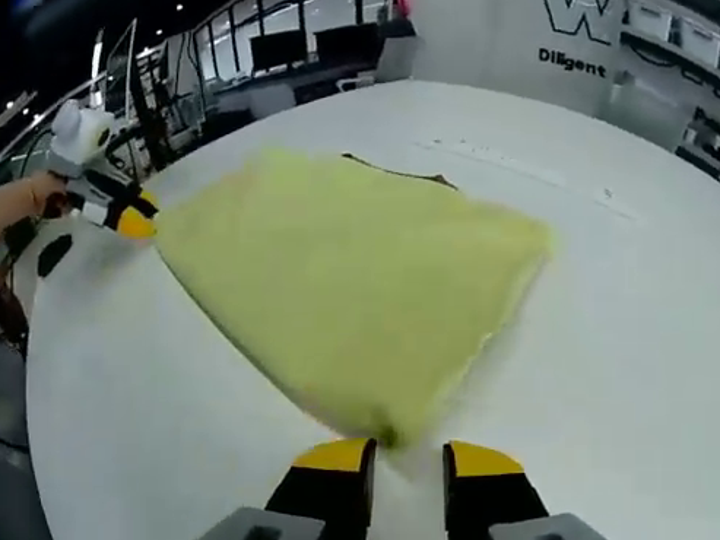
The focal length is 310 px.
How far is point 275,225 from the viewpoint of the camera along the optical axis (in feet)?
0.840

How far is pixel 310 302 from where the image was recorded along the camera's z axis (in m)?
0.184

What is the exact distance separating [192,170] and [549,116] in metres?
0.733

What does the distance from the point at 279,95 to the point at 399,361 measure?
2253mm

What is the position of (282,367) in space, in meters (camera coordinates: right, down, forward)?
(-0.042, 0.050, 0.153)

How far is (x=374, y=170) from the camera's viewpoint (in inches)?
12.15

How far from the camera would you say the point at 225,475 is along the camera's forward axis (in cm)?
11.1

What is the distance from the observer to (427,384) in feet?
0.433

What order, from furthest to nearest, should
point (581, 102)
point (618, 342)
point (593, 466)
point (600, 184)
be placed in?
point (581, 102) → point (600, 184) → point (618, 342) → point (593, 466)

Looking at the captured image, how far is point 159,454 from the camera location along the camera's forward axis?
0.389ft

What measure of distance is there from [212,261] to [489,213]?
22.8 cm

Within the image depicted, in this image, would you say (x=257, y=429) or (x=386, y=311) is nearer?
(x=257, y=429)

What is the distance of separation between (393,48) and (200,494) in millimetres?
2387

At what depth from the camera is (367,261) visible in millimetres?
203

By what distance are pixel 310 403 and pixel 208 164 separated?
0.469 m

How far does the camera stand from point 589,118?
573 mm

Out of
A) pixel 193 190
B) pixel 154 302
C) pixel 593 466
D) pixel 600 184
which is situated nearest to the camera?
pixel 593 466

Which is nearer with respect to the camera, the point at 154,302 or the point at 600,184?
the point at 154,302

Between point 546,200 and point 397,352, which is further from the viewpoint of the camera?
point 546,200

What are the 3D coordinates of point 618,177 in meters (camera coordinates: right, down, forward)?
(0.345, -0.141, 0.299)

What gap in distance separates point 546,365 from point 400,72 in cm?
213.0

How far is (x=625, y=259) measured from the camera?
0.182 meters

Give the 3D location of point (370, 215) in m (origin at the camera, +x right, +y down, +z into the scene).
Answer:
(0.008, -0.044, 0.247)
